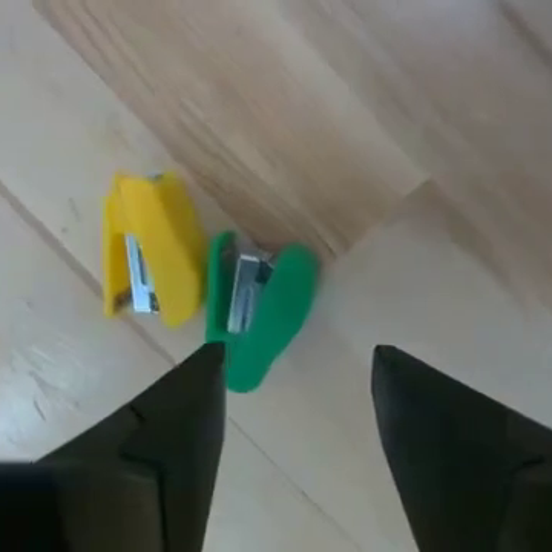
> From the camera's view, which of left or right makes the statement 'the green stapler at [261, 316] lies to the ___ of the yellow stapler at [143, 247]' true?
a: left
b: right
b: right
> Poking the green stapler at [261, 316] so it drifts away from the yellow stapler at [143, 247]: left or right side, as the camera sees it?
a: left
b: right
a: left
